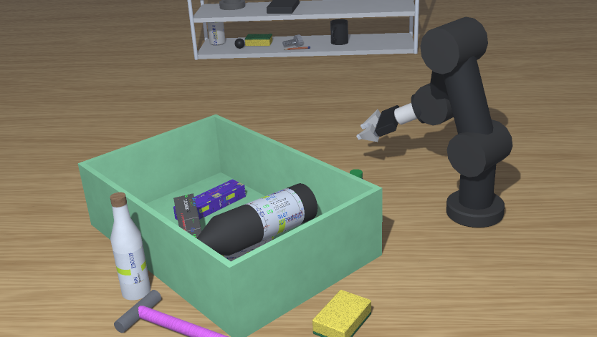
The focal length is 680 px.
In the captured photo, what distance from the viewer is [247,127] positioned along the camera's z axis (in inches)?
85.94

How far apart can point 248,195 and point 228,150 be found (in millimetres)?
144

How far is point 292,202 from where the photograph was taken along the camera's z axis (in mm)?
1491

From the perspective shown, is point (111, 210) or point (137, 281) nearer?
point (137, 281)

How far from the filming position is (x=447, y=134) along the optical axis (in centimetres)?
206.1

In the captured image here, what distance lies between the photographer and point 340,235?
1393 millimetres

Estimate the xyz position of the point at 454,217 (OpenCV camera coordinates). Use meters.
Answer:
(0.367, 0.117, 1.614)

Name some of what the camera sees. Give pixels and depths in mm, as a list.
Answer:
- hammer (164, 320): 1316 mm
- bottle (259, 220): 1433 mm
- box (218, 197): 1704 mm

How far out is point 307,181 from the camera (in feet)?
5.280

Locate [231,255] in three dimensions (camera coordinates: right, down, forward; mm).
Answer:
(-147, 193, 1510)

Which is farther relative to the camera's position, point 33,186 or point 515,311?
point 33,186

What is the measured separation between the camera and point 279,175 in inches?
66.44

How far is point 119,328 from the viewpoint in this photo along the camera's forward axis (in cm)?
132.1

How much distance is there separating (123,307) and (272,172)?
508 millimetres

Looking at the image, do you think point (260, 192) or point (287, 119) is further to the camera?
point (287, 119)

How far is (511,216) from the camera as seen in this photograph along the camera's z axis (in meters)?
1.631

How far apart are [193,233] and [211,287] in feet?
0.755

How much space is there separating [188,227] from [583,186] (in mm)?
998
